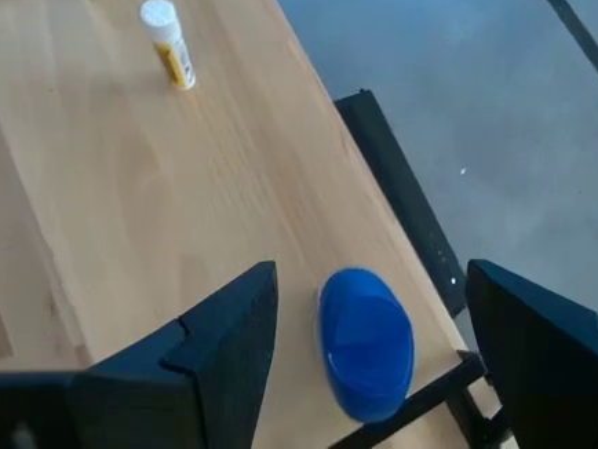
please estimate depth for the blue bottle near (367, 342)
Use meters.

Approximately 0.189 meters.

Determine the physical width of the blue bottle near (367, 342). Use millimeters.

41 millimeters

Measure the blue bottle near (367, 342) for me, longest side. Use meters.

It measures roughly 0.070 meters.

